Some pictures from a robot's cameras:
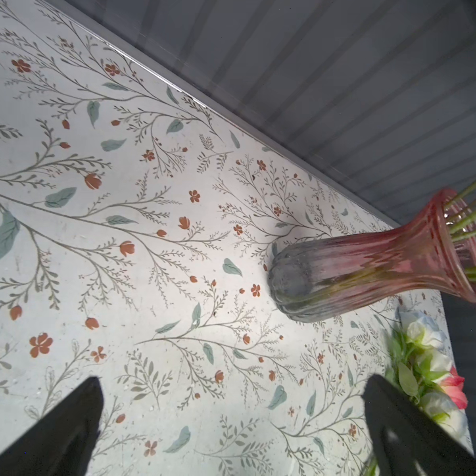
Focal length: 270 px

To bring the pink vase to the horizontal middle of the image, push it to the left.
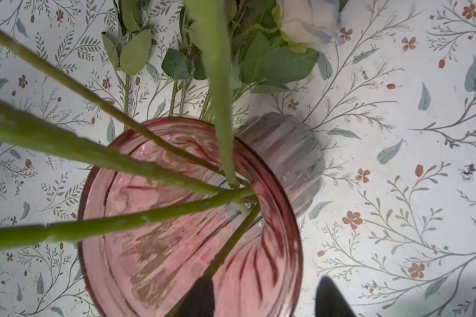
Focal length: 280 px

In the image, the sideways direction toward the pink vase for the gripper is left.
